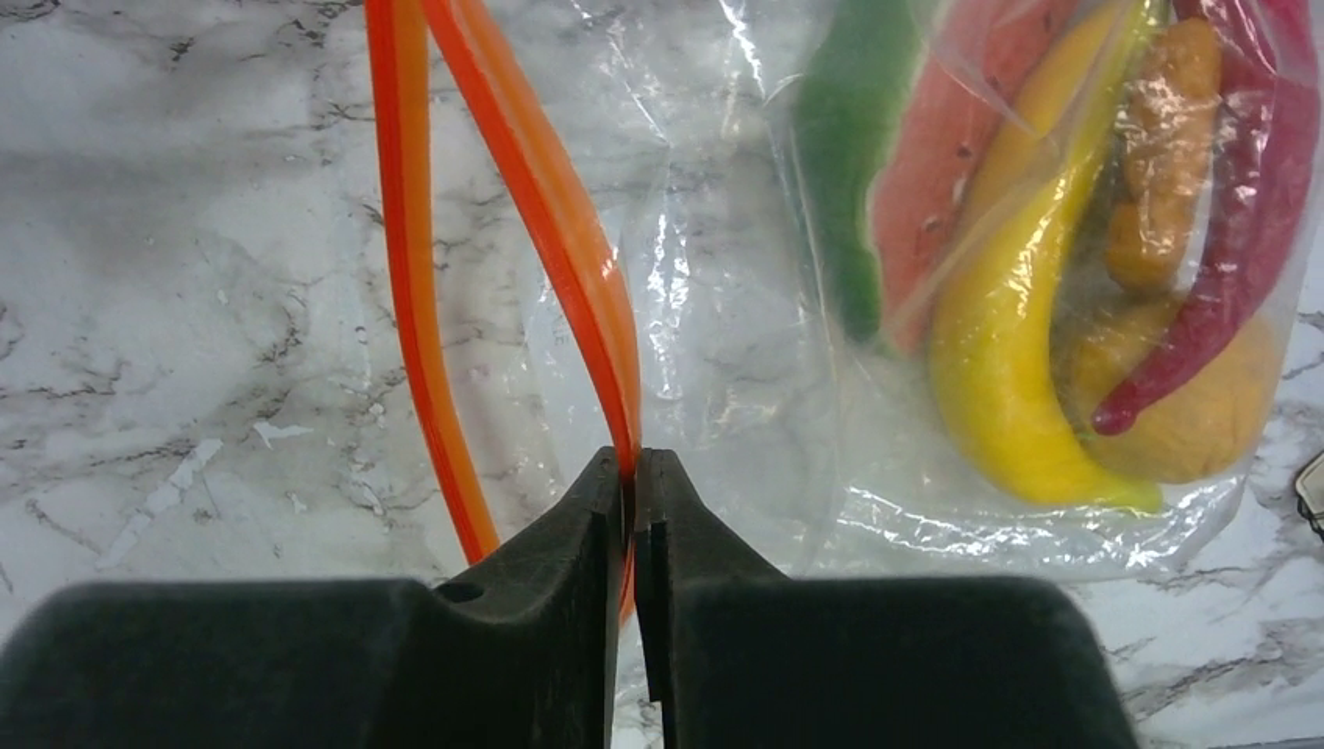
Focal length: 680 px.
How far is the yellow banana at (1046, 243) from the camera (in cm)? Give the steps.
Actual size ~ 13.4 cm
Opposite edges: (1044, 503), (1048, 56)
Apparent size = sqrt((1048 - 1044)**2 + (503 - 56)**2) = 447 px
Distance from the camera = focal length * actual size / apparent size = 680 * 13.4 / 447 = 20.4 cm
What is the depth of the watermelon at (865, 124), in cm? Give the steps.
Actual size ~ 5.8 cm
Opposite edges: (796, 92), (972, 173)
Apparent size = sqrt((972 - 796)**2 + (173 - 92)**2) = 194 px
Distance from the camera = focal length * actual size / apparent size = 680 * 5.8 / 194 = 20.3 cm
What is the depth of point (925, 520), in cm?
25.4
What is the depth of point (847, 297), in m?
0.222
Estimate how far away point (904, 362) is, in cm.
23.0
